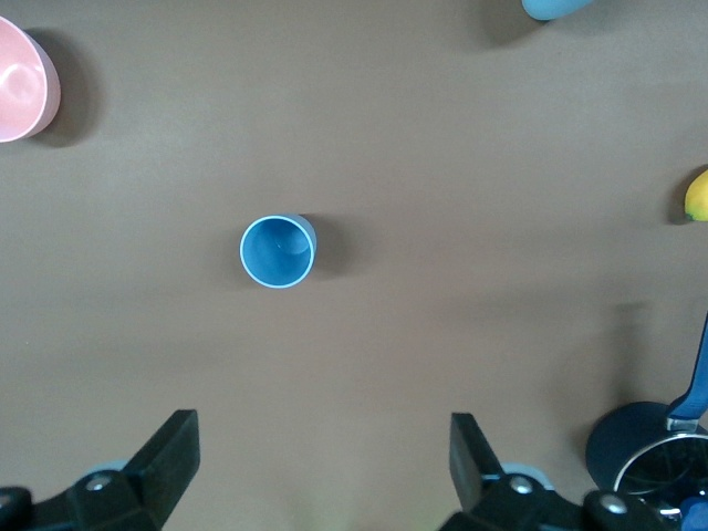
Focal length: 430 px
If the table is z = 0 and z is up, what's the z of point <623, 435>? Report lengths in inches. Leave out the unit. 2.0
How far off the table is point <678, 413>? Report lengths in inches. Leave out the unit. 2.9
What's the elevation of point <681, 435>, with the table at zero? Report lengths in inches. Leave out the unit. 3.3
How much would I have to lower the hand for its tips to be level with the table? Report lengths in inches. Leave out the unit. 15.8
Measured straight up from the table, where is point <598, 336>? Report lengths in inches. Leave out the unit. 0.0
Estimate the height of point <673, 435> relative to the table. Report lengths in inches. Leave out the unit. 3.3
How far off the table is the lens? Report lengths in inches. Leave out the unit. 21.5
